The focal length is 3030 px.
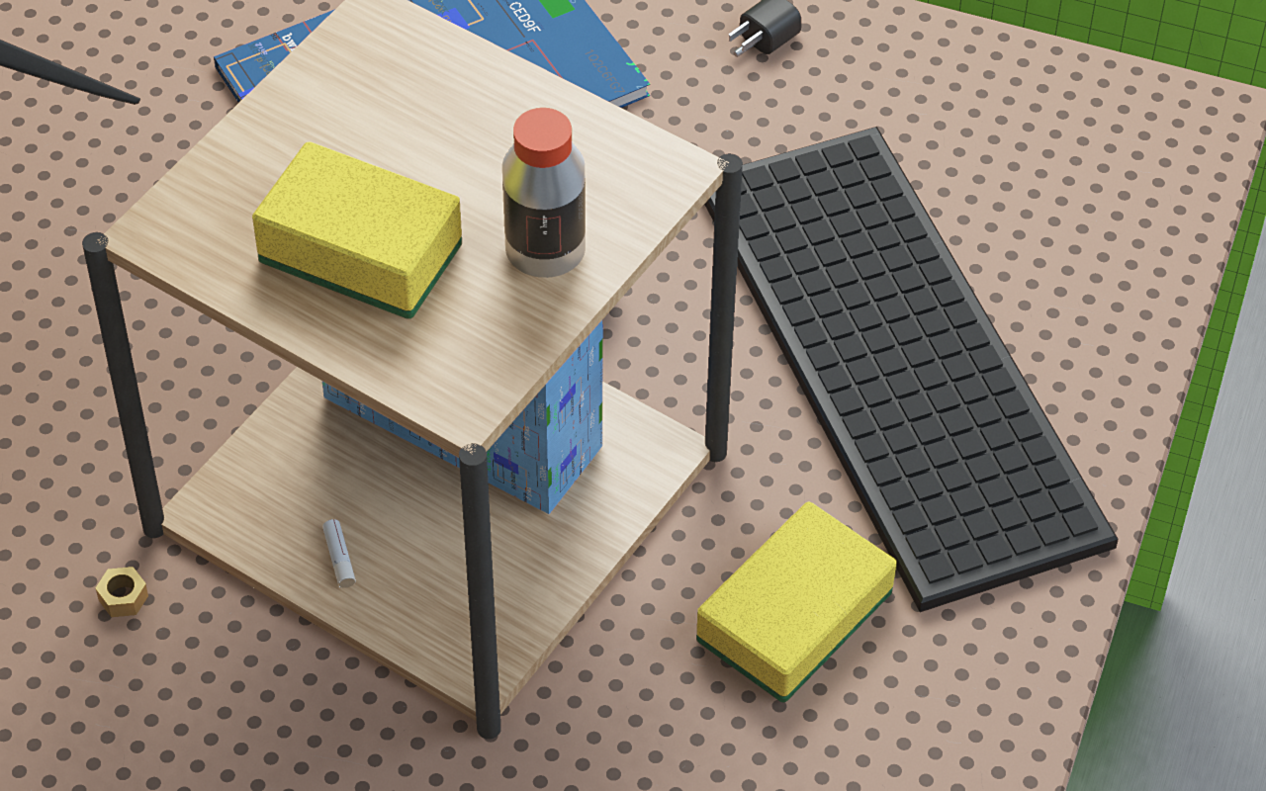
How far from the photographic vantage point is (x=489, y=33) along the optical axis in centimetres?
207.0

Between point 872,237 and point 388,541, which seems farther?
point 872,237

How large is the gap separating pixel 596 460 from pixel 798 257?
203 mm

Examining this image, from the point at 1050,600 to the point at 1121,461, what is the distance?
0.379 ft

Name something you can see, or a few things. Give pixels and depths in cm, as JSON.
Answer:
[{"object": "sponge", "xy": [795, 601], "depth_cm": 176.4}, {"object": "nut", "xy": [116, 582], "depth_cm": 180.1}]

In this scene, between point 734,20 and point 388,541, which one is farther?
point 734,20

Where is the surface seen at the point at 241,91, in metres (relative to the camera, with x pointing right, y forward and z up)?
(-0.263, 2.035, 0.205)

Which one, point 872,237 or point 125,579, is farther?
point 872,237

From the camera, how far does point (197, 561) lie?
1.818 metres

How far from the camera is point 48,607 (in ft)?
5.897

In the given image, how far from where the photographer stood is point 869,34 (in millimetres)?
2088

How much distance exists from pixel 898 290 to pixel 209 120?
48.1cm

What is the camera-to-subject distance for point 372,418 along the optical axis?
6.117 ft

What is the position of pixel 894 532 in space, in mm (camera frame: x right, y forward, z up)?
(157, 1818, -82)

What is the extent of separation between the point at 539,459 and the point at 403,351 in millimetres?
230

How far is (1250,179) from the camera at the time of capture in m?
2.012

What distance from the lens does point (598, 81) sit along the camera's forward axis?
6.703 ft

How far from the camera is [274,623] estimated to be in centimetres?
179.2
